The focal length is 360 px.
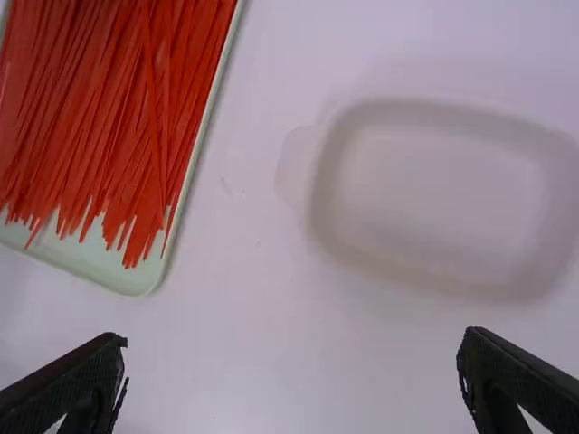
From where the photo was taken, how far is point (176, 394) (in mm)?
329

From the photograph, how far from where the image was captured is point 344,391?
0.966ft

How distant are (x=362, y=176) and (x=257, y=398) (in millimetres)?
213

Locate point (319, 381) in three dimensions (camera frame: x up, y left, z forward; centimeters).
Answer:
(-13.6, -2.5, 30.0)

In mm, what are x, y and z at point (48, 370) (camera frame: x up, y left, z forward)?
(-30, 49, 71)

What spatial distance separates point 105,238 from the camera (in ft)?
1.143

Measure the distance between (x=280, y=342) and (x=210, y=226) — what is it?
0.396ft

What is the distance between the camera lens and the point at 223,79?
0.325 m

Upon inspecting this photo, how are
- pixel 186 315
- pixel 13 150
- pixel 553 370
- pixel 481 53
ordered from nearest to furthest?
pixel 553 370
pixel 481 53
pixel 186 315
pixel 13 150

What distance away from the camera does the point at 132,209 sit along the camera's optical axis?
0.340 metres

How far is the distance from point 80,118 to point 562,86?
420 millimetres

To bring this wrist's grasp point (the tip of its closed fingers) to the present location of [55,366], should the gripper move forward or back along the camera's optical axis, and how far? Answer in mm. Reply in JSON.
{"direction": "back", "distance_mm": 22}

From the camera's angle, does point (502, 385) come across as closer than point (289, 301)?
Yes

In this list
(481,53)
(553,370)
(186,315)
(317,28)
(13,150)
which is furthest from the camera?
(13,150)

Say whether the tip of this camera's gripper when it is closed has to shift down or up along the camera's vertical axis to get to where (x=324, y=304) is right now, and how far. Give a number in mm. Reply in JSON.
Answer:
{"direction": "down", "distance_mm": 35}

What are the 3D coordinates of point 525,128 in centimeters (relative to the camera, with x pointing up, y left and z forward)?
(6.9, -17.4, 26.1)

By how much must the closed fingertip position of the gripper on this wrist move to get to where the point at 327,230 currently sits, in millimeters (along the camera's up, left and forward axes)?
(27, -31, 206)

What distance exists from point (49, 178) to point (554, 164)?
1.476ft

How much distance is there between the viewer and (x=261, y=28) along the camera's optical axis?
0.319 meters

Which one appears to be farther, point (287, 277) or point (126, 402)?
point (126, 402)

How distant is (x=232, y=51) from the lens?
32.4 cm

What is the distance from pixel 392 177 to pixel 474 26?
0.136 m

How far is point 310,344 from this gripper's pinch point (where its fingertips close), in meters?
0.219

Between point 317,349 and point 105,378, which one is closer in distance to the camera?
point 105,378

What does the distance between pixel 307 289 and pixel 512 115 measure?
21.3cm

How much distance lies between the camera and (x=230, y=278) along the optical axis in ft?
1.049

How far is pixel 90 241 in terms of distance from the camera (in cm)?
35.2
